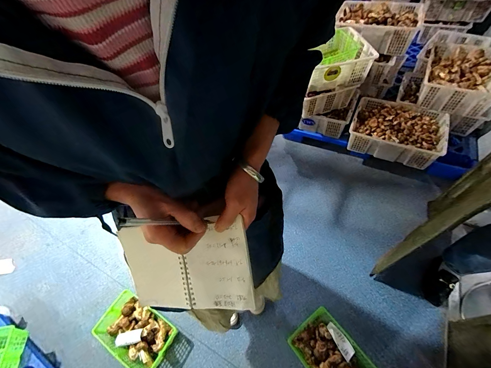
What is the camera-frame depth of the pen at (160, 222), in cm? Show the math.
Edge pixels: (118, 222), (214, 222)
Actual span across the line of sight: about 12.8 cm
Span in pixels = 214 - 118 = 96 px
Focal length: about 230 px
Distance = focal length * actual span / span in pixels = 230 * 12.8 / 96 = 30.7 cm
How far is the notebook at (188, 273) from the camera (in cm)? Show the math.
Edge pixels: (126, 262), (250, 262)
Actual span across the line of sight: about 19.8 cm
Span in pixels = 250 - 126 = 124 px
Distance = focal length * actual span / span in pixels = 230 * 19.8 / 124 = 36.7 cm
